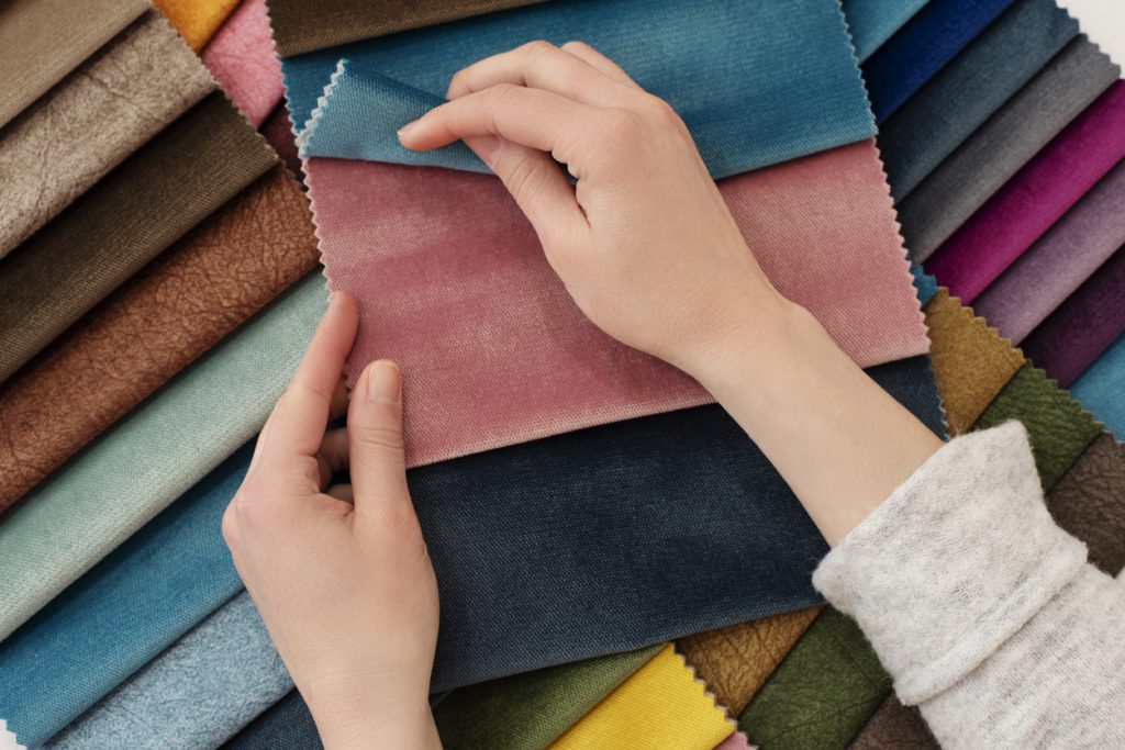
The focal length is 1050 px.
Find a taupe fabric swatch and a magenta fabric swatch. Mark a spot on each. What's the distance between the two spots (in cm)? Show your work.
Taupe fabric swatch: at (1003, 145), depth ≈ 43.8 cm
Magenta fabric swatch: at (525, 321), depth ≈ 38.1 cm
Offset in the image plane ≈ 21.2 cm
Depth offset = 43.8 − 38.1 = 5.7 cm
Total distance = √(offset in the image plane² + depth offset²) = √(21.2² + 5.7²) = 22.0 cm
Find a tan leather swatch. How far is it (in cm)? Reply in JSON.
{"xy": [743, 655], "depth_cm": 39.6}
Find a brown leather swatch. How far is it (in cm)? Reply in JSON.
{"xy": [967, 360], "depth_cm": 41.7}
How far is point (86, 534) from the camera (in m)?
0.37
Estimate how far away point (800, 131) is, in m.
0.40
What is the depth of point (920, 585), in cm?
33.3
